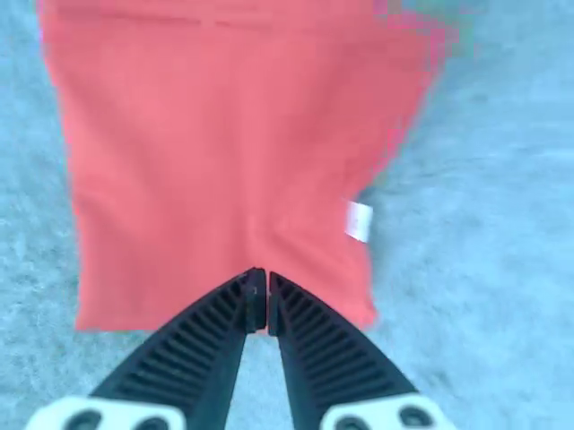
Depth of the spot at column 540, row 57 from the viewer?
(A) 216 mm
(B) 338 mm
(A)
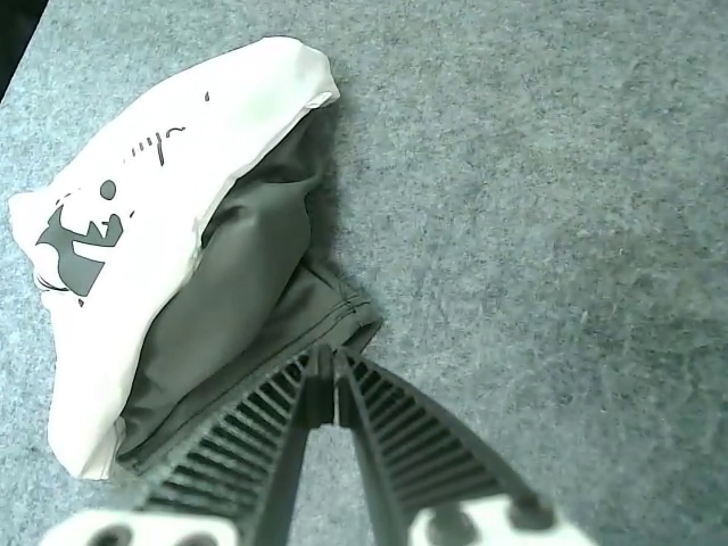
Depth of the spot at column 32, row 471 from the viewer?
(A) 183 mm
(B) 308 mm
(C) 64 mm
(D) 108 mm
(B)
